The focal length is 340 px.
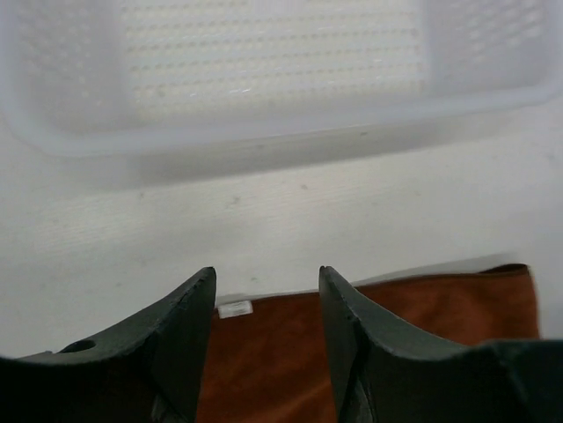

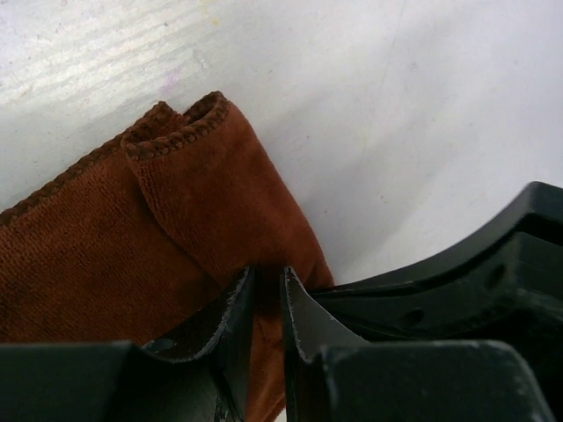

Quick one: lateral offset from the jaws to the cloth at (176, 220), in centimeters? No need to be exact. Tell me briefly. It comes to 3cm left.
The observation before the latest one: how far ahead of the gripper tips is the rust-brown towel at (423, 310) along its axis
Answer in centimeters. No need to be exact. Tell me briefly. The rust-brown towel at (423, 310) is 6cm ahead.
